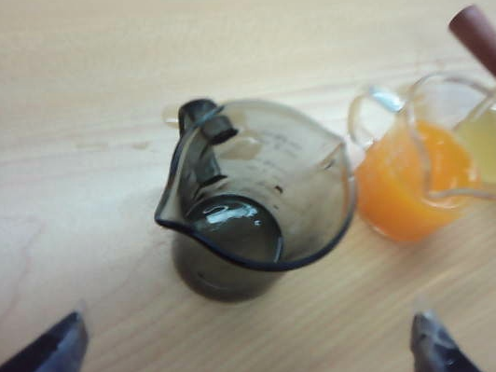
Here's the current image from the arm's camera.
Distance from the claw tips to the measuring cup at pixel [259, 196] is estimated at 9.6 centimetres.
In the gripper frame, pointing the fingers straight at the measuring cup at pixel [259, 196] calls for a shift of 0.4 centimetres to the left and 2.6 centimetres down.
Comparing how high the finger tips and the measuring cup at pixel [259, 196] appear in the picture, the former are lower.
